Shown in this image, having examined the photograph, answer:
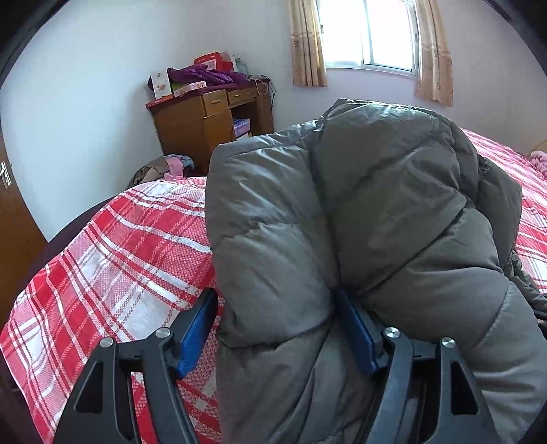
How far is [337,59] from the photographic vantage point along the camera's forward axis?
1.452m

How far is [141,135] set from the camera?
4.060ft

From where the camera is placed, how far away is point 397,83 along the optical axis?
1325 millimetres

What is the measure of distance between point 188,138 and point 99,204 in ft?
3.890

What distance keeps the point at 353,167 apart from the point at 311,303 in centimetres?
8.0

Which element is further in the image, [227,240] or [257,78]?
[257,78]

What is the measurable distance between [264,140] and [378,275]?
117mm

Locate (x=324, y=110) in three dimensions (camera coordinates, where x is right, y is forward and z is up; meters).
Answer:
(0.498, 1.804, 1.252)

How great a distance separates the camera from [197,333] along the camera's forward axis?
8.1 centimetres

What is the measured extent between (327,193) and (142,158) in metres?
1.691

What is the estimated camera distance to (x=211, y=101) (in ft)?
3.798

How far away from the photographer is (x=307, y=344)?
0.085 meters

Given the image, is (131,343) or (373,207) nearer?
(131,343)

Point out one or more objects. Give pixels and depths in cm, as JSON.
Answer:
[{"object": "wooden desk", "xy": [205, 126], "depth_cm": 120.3}, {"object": "red plaid bed", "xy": [130, 260], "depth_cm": 18.8}]

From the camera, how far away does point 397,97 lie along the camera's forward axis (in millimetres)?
1413

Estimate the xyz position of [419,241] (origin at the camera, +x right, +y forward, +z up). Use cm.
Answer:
(7.2, 8.7, -0.3)

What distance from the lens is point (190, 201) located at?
0.240m
